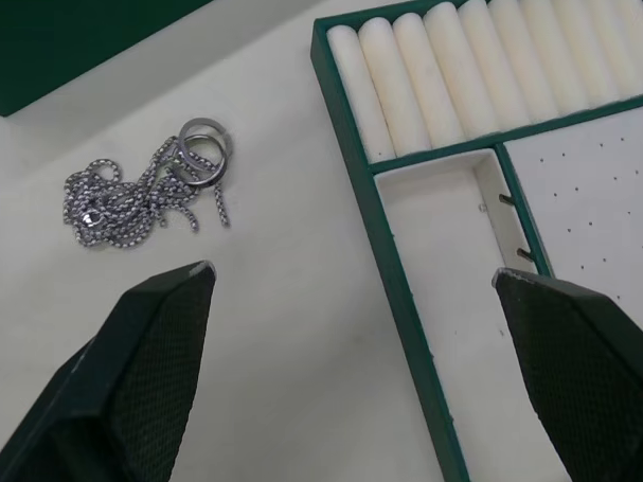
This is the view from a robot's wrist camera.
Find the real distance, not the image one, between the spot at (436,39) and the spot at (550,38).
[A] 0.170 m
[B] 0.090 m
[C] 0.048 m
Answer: C
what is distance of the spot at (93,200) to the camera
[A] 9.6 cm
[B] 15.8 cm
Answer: B
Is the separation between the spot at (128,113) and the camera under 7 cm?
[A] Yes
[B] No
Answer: B
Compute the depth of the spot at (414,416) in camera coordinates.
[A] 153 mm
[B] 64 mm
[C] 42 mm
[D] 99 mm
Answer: A
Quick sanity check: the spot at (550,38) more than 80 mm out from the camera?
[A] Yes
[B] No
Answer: A
